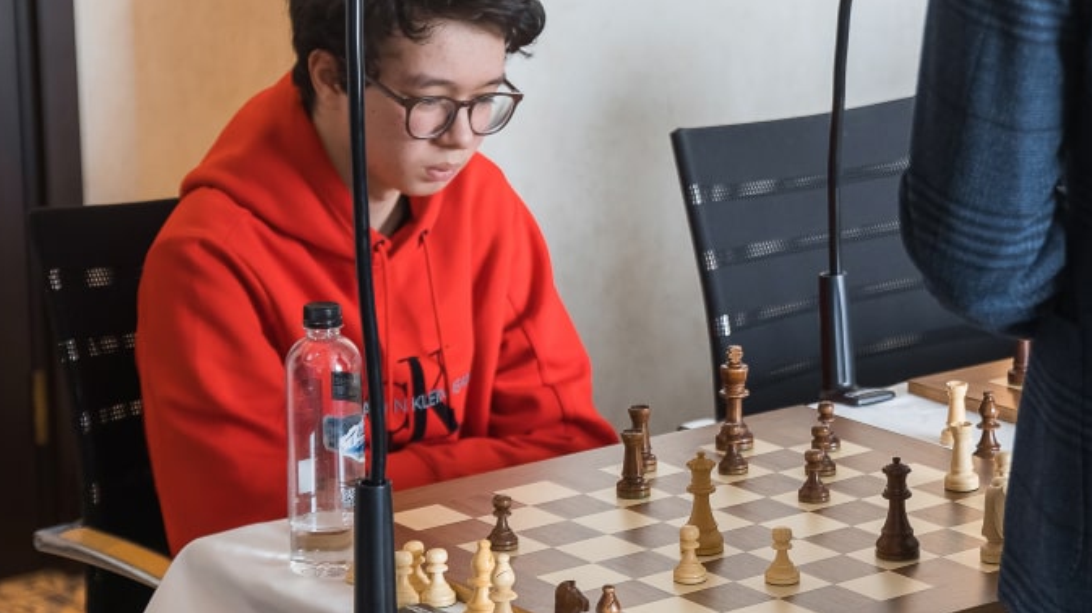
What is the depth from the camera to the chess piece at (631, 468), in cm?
181.4
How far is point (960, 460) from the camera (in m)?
1.79
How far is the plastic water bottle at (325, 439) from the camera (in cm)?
169.2
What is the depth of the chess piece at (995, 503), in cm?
160.8
